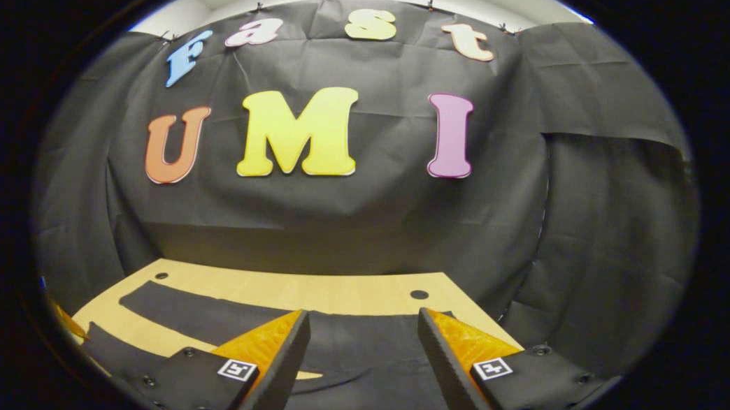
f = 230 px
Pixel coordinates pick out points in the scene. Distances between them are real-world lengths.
Q1. Pixel (244, 271) from pixel (457, 369), distance? Roughly is fine.
A1. ~75 centimetres

Q2. So how far away from us is pixel (202, 276) in this picture? Roughly is fine.
A2. ~54 centimetres

Q3. Looking at this photo, is pixel (457, 369) or pixel (229, 232) farther from where the picture was taken?
A3. pixel (229, 232)

Q4. Guess how far pixel (244, 271) is from the lens. Roughly is fine.
A4. ~64 centimetres

Q5. please estimate depth for pixel (390, 126)
Roughly is fine.
A5. ~60 centimetres

Q6. Estimate how far from the lens pixel (361, 110) is. Roughly is fine.
A6. ~58 centimetres

Q7. Guess how far pixel (380, 356) is from the lens. Roughly is fine.
A7. ~30 centimetres

